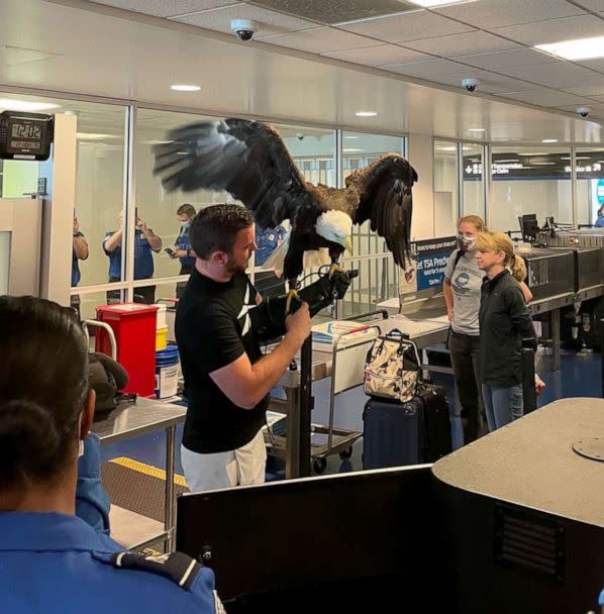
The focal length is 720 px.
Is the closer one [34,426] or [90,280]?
[34,426]

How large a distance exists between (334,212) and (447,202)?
261 inches

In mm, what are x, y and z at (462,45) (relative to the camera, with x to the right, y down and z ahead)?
(909, -1483, 4098)

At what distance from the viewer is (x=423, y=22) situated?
3551 millimetres

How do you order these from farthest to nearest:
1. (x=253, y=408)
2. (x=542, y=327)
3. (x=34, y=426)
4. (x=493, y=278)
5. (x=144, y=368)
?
(x=542, y=327) → (x=144, y=368) → (x=493, y=278) → (x=253, y=408) → (x=34, y=426)

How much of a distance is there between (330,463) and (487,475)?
11.7 feet

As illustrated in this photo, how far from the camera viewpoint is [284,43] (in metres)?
3.95

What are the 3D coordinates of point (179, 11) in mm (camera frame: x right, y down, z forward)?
(-554, -1333, 3256)

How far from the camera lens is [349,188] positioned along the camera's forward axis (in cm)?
252

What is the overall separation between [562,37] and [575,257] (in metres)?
3.12

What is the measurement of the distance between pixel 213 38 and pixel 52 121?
4.73 feet

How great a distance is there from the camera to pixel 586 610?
796mm

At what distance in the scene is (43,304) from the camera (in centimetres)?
68

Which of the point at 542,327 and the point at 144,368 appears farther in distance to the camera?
the point at 542,327

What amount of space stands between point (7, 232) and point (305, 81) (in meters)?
3.00

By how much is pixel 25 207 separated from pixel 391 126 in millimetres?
6064

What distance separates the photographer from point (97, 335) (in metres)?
3.64

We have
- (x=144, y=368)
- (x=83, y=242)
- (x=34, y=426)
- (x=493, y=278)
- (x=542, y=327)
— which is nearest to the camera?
(x=34, y=426)

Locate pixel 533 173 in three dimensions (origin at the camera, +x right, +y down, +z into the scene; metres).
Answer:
(4.08, -2.36, 12.70)

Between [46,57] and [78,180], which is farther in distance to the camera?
[78,180]

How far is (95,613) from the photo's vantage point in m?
0.55

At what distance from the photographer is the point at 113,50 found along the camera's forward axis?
3.93m

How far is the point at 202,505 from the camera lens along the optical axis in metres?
0.89
